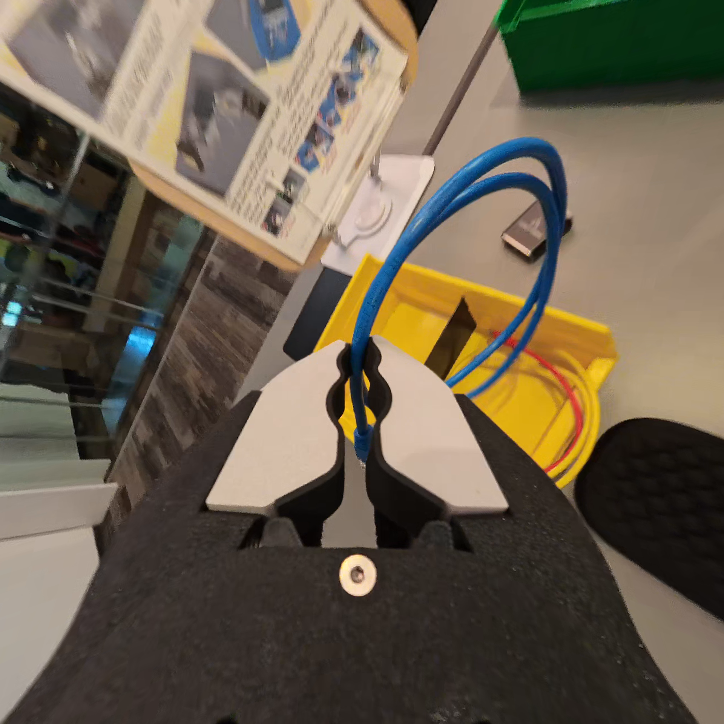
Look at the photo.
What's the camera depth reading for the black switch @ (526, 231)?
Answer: about 373 millimetres
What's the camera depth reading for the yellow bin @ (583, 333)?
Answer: about 260 millimetres
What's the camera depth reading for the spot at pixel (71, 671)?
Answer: about 42 millimetres
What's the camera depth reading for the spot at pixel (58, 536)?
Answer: about 2428 millimetres
